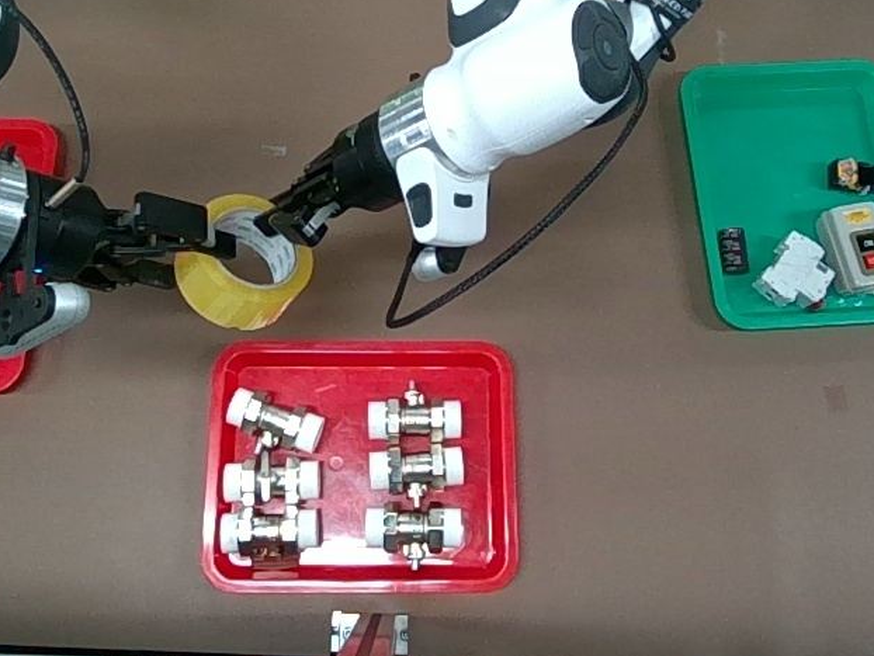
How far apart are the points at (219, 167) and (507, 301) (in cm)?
39.0
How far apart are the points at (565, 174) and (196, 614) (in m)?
0.658
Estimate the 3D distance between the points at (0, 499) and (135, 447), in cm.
15.4
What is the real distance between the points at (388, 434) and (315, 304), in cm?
18.1
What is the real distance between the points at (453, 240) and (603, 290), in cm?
46.3
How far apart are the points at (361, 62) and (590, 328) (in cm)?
44.4
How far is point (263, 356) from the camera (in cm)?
104.3
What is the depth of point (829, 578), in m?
0.985
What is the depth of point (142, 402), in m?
1.045
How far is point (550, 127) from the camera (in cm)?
61.7
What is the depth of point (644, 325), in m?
1.075
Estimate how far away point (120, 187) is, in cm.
113.5
